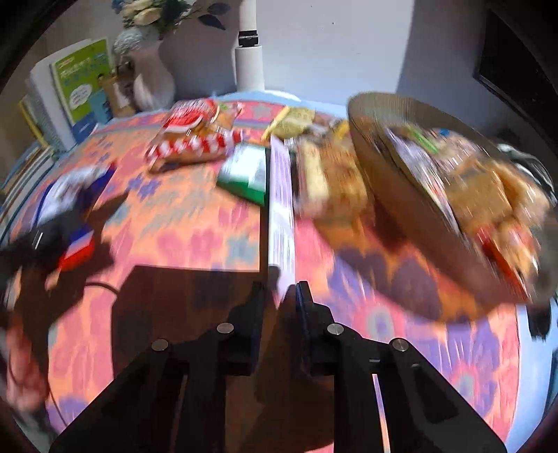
Q1. What's the 3D distance the green pack at column 246, row 173 to pixel column 131, row 267, in metres? A rough figure will do. Number only.
A1. 0.12

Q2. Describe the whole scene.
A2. A black gripper reaches over a table with a colorful patterned covering, its tips at one end of a long, thin pale pack. Several small wrapped packs lie on the table, and a brown bowl on the right holds more. A vase and a white and green box or book stand toward the back left.

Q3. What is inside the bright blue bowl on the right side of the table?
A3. The bowl is brown; it holds wrapped packs.

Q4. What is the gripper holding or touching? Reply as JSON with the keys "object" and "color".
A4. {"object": "long thin stick-shaped pack", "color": "pale purple"}

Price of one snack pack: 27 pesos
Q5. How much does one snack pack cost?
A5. 27 pesos

